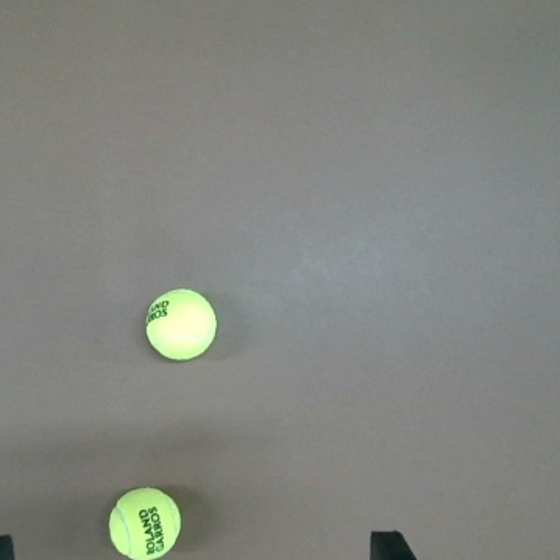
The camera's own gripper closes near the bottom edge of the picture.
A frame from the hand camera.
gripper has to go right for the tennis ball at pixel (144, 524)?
no
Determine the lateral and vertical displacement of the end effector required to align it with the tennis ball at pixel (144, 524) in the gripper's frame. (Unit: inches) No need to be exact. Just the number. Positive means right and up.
-3, -7
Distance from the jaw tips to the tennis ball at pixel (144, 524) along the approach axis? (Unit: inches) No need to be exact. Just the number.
15
